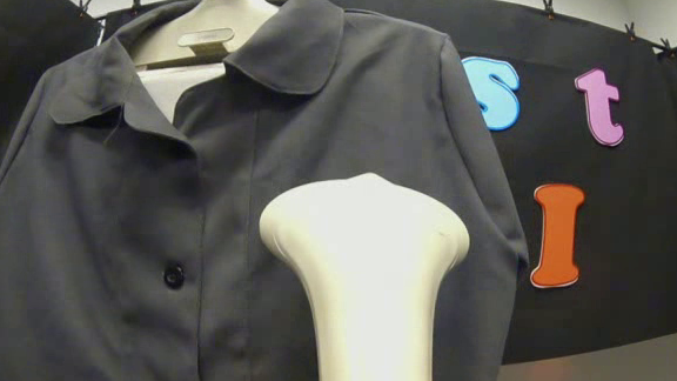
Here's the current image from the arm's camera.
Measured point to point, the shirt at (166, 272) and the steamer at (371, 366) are 7.3 in apart.
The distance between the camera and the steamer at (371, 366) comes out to 4.1 in.
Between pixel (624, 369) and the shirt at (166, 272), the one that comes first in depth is the shirt at (166, 272).
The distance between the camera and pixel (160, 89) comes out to 11.0 in.
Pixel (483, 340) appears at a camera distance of 8.6 in.
